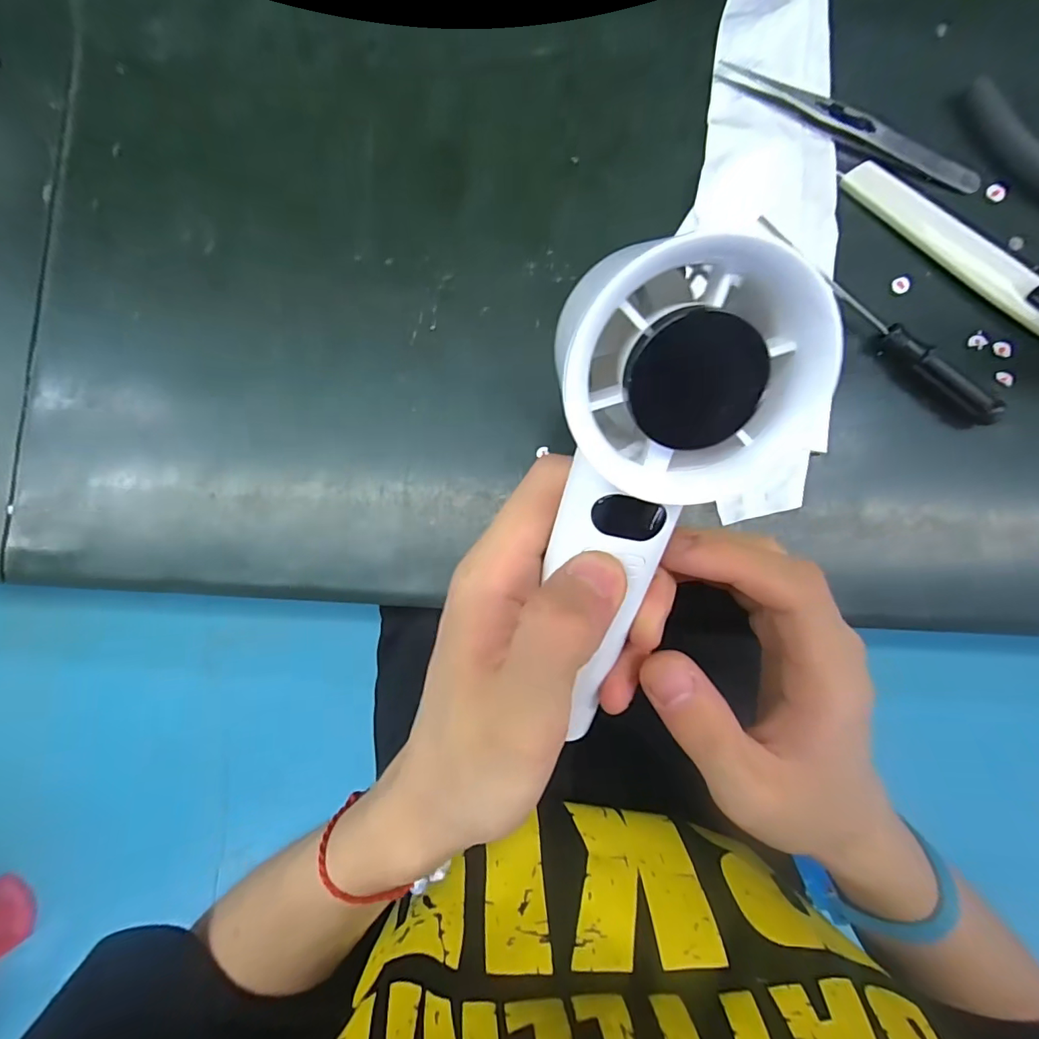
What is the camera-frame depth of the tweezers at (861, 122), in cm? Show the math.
Opposite edges: (715, 64), (981, 186)
Physical span across the line of sight ≈ 13.1 cm
Span in the image = sqrt((981 - 715)^2 + (186 - 64)^2) = 293 px
Focal length ≈ 500 px
Distance from the camera = focal length * physical span / span in the image = 500 * 13.1 / 293 = 22.4 cm
